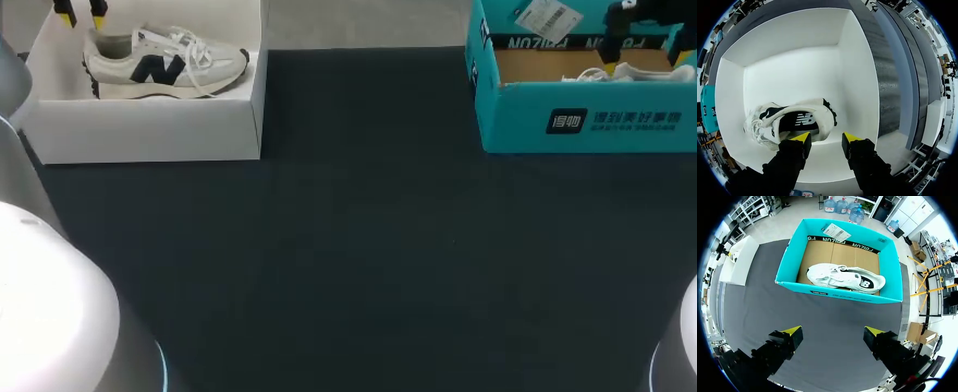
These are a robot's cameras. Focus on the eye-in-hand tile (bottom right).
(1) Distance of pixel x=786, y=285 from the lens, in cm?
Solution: 21.7 cm
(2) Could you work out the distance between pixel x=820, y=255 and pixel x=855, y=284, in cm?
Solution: 22.5 cm
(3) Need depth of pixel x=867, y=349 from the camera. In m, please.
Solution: 0.347 m
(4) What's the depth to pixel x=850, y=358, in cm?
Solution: 33.5 cm
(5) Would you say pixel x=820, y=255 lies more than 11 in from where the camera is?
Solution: yes
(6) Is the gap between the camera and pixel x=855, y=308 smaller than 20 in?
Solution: yes
